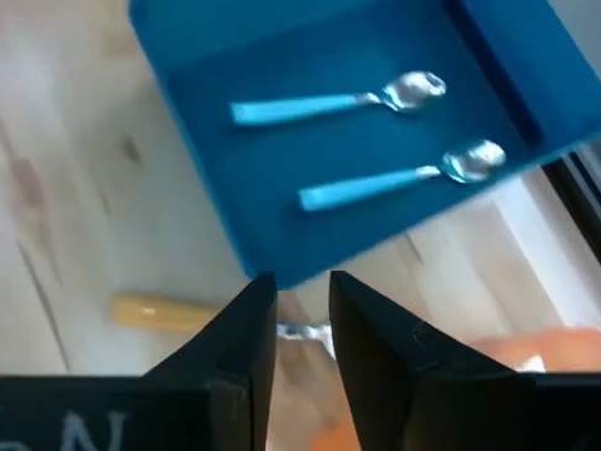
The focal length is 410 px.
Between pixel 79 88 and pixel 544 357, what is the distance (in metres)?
0.330

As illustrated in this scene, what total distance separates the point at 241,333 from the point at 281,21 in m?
0.282

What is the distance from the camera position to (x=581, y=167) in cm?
31.0

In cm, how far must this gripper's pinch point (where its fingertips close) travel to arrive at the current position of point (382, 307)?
2.9

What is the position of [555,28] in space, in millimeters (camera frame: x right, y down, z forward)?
(167, -130, 275)

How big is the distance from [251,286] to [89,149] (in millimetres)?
216

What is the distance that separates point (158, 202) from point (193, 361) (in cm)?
21.5

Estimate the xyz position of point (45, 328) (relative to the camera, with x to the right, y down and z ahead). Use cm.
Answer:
(-15.0, 6.1, 23.0)

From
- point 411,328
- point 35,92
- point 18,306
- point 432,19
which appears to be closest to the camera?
point 411,328

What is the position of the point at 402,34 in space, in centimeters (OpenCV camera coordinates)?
(8.0, -15.0, 32.3)

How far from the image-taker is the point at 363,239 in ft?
0.914

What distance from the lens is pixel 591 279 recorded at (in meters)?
0.310

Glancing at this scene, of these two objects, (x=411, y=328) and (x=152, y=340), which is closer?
(x=411, y=328)

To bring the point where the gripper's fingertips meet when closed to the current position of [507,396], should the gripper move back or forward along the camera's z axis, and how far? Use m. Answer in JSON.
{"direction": "back", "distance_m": 0.066}

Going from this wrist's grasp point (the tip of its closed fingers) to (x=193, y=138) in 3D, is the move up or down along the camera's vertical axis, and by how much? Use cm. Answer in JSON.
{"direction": "up", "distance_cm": 7.7}

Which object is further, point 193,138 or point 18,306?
point 193,138

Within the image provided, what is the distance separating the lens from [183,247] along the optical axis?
0.257m

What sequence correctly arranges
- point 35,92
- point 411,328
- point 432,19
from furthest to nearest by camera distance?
1. point 432,19
2. point 35,92
3. point 411,328

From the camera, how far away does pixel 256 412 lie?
0.195 ft

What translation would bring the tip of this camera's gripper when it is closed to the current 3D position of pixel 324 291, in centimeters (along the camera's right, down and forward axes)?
(1.2, 2.6, 15.9)

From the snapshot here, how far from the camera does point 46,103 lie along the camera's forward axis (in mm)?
258

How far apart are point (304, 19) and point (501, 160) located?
0.583ft

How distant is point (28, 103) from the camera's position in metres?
0.255

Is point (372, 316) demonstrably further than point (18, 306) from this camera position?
No

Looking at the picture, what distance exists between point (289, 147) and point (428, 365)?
0.779 feet

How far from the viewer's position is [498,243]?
11.92 inches

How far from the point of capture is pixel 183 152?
0.270 metres
